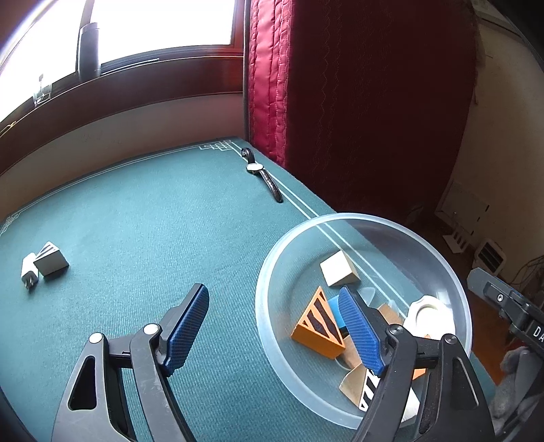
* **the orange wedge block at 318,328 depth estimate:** 13 centimetres
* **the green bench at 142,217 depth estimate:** 25 centimetres
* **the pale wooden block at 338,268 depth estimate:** 20 centimetres
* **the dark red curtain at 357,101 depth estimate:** 35 centimetres
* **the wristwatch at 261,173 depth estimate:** 33 centimetres
